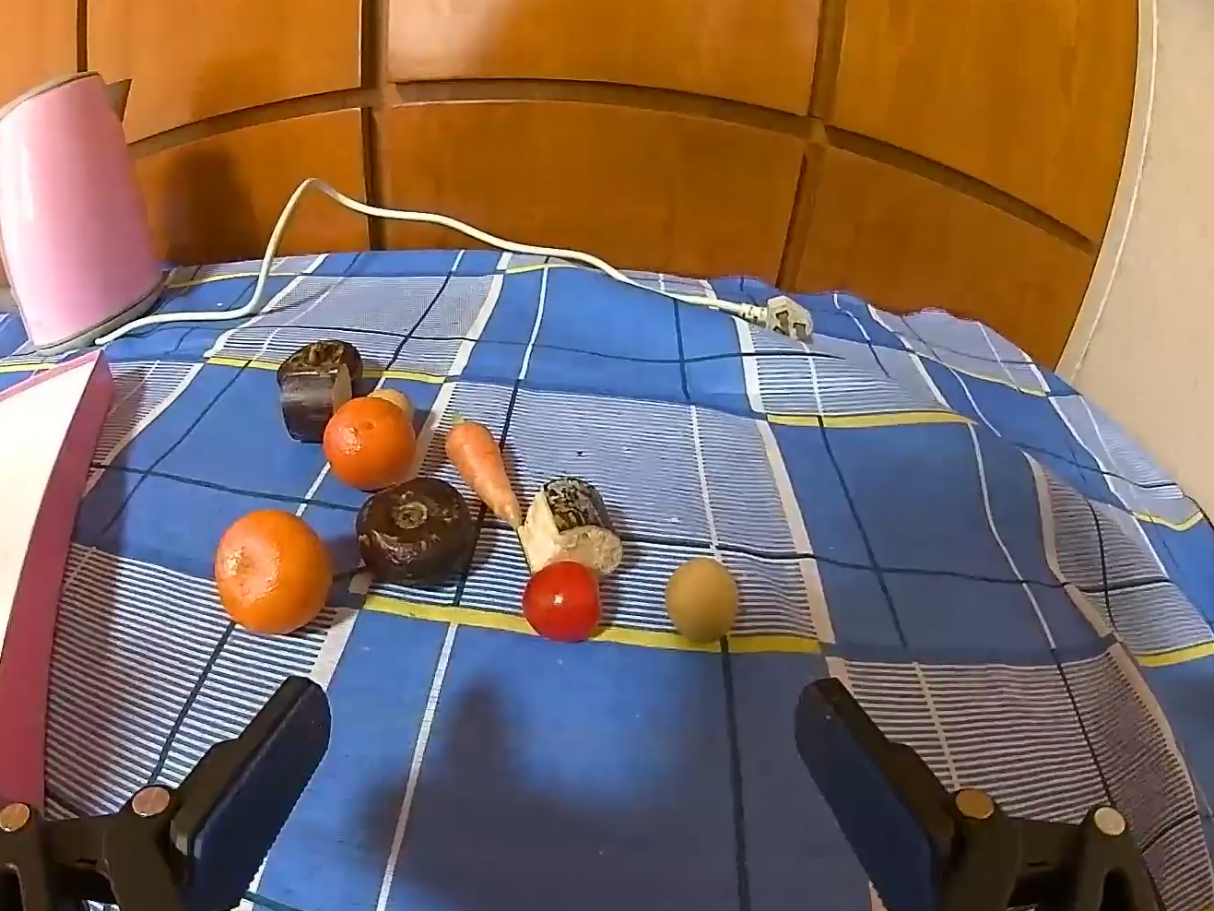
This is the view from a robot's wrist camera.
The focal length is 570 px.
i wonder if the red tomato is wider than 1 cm yes
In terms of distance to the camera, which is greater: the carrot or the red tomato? the carrot
